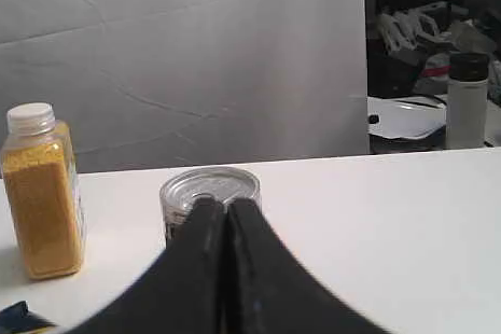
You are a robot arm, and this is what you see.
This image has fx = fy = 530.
Operator: How far from the camera would you say the can is in centimetres? Reply in plain English.
Robot: 40.5 cm.
Operator: Give the depth of the spice bottle relative to the camera. (in centimetres) Reply in plain English.
Robot: Depth: 48.5 cm.
Operator: From end to end, how long is the spice bottle in centimetres? Reply in plain English.
Robot: 16.9 cm.
